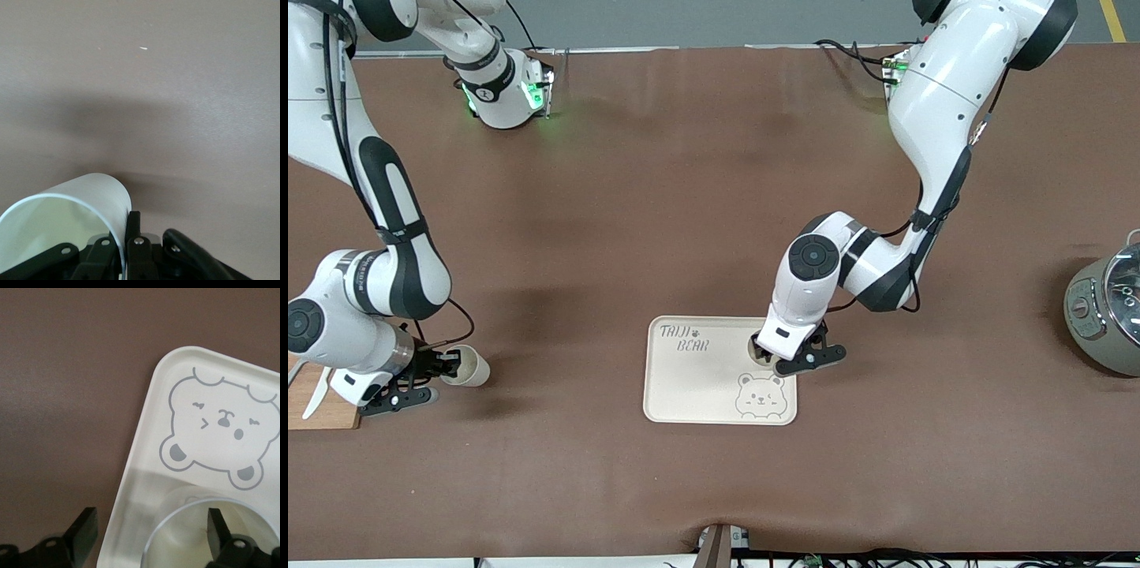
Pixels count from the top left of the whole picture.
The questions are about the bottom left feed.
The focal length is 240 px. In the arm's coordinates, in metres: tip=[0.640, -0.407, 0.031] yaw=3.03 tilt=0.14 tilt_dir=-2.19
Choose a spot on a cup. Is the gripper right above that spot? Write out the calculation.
Cup: pixel (183, 543)
Where the gripper would land: (152, 524)
Offset right in the image ≈ 0.026 m
Offset up in the image ≈ -0.026 m
Image right, in the arm's axes = (cos(yaw), sin(yaw)) = (cos(3.03), sin(3.03)) = (-0.994, 0.111)
Image up, in the arm's axes = (-sin(yaw), cos(yaw)) = (-0.111, -0.994)
Move = offset right · image right + offset up · image up = 0.026 · (-0.994, 0.111) + (-0.026) · (-0.111, -0.994) = (-0.023, 0.029) m
Target = tip + move = (0.640, -0.407) + (-0.023, 0.029) = (0.617, -0.378) m
Length of the move = √((-0.023)² + 0.029²) = 0.037 m
Lined up (within 0.02 m)? 0.037 ≥ 0.02, so no
